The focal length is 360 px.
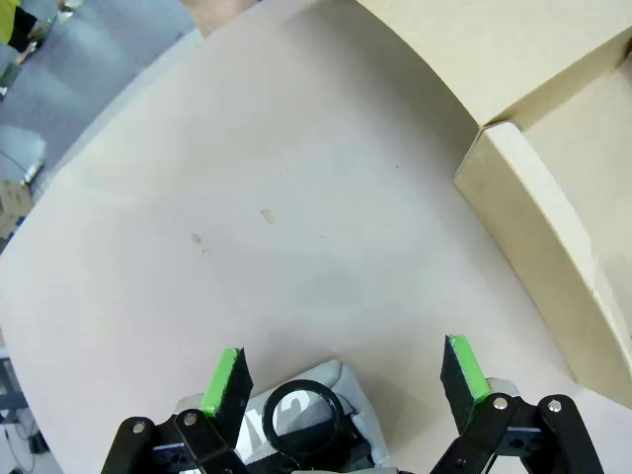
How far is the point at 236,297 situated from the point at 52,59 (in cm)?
206.4

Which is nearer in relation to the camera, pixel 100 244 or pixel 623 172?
pixel 623 172

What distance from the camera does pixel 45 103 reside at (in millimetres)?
1356

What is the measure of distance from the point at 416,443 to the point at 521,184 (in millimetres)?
185

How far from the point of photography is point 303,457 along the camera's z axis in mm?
150

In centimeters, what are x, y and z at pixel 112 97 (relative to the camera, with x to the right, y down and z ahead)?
(-88.2, -62.5, 128.0)

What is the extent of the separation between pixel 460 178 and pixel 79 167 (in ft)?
1.157

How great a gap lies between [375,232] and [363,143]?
0.220 ft

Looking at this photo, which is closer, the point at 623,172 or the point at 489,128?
the point at 489,128

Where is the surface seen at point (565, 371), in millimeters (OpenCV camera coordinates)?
(181, 94, 204)

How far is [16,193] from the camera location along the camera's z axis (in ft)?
4.374

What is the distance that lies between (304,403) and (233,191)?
167 mm

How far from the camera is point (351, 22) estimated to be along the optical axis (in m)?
0.274

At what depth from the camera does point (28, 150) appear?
4.492 feet

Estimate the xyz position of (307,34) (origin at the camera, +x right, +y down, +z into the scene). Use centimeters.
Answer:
(-0.8, -18.4, 28.0)

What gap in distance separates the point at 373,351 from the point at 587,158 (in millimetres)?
223

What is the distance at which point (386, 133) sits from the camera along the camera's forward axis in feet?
0.833

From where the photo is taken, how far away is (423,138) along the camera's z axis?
0.815 ft

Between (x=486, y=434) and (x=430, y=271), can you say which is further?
(x=430, y=271)

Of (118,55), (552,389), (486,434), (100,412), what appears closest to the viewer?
(486,434)

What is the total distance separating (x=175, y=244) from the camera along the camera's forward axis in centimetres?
27.2

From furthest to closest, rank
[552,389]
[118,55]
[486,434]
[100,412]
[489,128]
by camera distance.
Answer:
[118,55]
[100,412]
[552,389]
[489,128]
[486,434]

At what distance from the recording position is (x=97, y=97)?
4.229ft
